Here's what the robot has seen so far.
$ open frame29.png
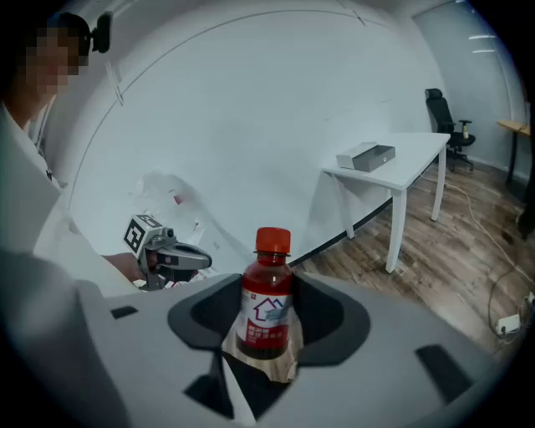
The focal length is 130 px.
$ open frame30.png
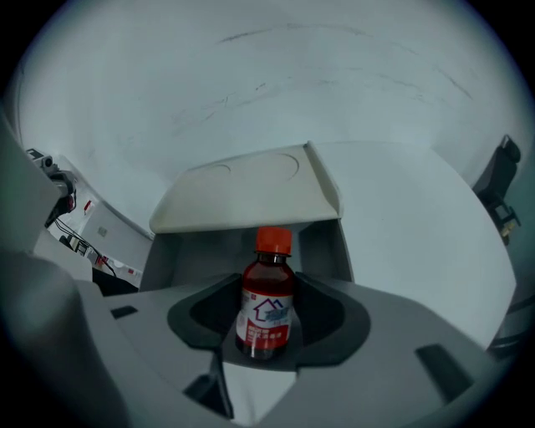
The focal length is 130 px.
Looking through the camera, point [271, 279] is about 8.7 centimetres away.
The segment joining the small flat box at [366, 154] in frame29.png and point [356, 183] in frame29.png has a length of 42.6 centimetres.
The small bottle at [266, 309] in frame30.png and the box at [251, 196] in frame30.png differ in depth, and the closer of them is the small bottle.
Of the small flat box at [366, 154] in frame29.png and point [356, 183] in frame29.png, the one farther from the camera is point [356, 183] in frame29.png.
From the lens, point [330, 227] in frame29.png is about 106.1 centimetres away.
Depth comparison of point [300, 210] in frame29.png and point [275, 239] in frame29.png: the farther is point [300, 210] in frame29.png.
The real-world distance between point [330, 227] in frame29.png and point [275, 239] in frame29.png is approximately 111.0 centimetres.
